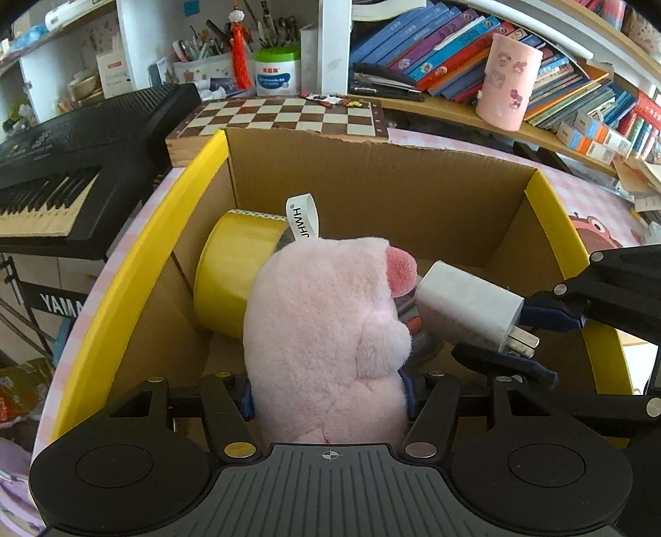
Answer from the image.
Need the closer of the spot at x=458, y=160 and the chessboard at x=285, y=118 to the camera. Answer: The spot at x=458, y=160.
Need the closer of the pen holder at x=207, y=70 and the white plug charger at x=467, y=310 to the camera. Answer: The white plug charger.
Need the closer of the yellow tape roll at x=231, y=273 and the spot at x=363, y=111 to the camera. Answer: The yellow tape roll at x=231, y=273.
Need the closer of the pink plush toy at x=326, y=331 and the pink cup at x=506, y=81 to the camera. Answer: The pink plush toy.
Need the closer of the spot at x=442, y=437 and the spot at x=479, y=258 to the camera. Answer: The spot at x=442, y=437.
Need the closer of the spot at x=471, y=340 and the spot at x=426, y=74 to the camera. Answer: The spot at x=471, y=340.
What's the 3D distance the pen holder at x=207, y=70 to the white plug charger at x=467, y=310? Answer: 64.4 centimetres.
